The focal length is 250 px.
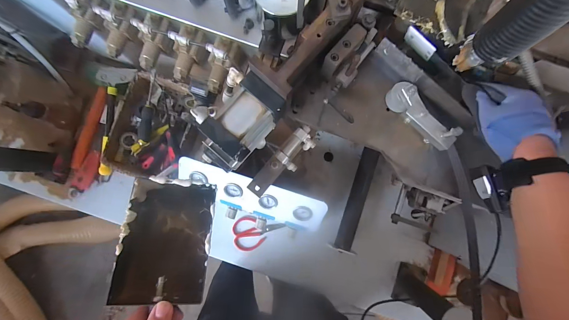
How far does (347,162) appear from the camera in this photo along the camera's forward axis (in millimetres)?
770

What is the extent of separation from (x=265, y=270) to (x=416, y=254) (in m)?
0.468

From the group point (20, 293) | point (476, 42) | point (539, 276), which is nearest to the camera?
point (539, 276)

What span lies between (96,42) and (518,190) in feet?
2.716

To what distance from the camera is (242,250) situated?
29.35 inches

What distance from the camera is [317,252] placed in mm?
775

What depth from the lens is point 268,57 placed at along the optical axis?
1.587 feet

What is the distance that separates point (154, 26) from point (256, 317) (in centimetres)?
61.5

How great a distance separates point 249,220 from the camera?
2.480 feet

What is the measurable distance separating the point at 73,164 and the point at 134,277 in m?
0.605

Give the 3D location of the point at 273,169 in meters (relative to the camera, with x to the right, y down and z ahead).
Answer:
(-0.020, 0.017, 0.461)

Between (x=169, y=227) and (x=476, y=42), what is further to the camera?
(x=169, y=227)

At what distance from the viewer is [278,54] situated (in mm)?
474

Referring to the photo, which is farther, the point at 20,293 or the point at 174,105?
the point at 20,293

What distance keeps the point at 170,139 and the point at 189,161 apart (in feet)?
0.422

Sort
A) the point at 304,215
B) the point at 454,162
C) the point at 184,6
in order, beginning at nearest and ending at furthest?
the point at 454,162 → the point at 184,6 → the point at 304,215

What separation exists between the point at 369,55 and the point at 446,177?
0.259 metres

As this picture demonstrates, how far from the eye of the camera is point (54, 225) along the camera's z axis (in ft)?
4.511

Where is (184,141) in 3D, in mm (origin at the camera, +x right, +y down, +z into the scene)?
(-287, -52, 713)

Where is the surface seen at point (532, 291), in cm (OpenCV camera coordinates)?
(27.2, 14.5, 27.2)

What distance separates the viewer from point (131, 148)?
2.351ft

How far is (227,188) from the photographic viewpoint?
615 millimetres

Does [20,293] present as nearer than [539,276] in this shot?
No
